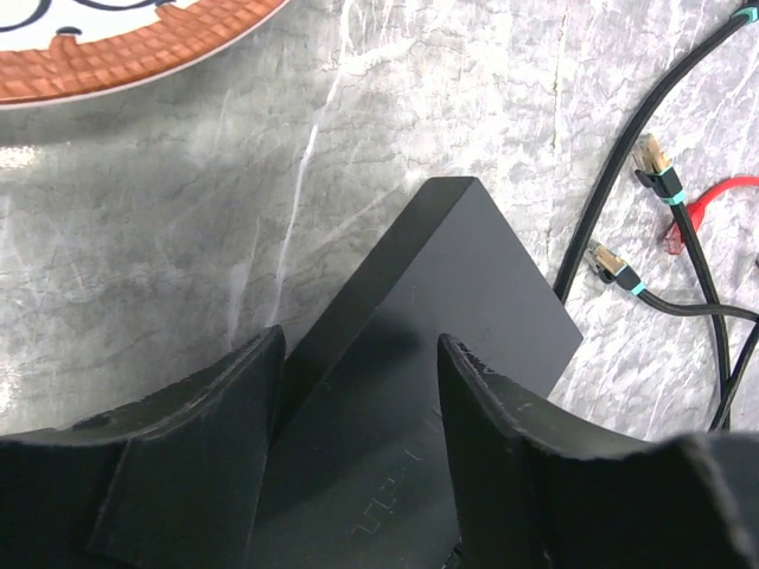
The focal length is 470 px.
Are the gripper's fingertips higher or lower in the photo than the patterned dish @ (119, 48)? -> lower
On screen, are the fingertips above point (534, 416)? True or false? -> true
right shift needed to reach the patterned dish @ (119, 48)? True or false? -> false
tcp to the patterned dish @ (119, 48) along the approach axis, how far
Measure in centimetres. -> 1.0 centimetres
